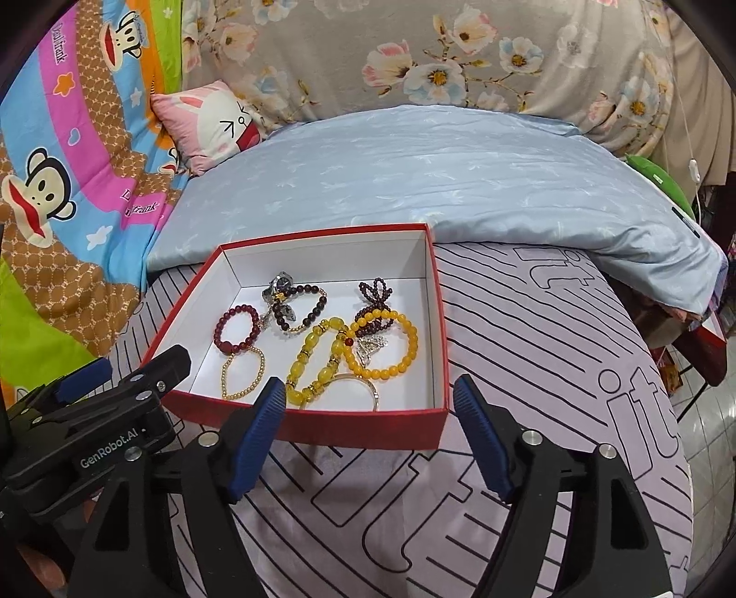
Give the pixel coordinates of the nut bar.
This photo doesn't show any nut bar.
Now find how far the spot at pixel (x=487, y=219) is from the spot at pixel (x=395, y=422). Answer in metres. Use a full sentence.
The 3D distance between the spot at pixel (x=395, y=422) and the spot at pixel (x=487, y=219) comes to 0.27 metres.
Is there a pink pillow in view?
yes
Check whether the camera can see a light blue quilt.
yes
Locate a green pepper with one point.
There isn't a green pepper in this view.
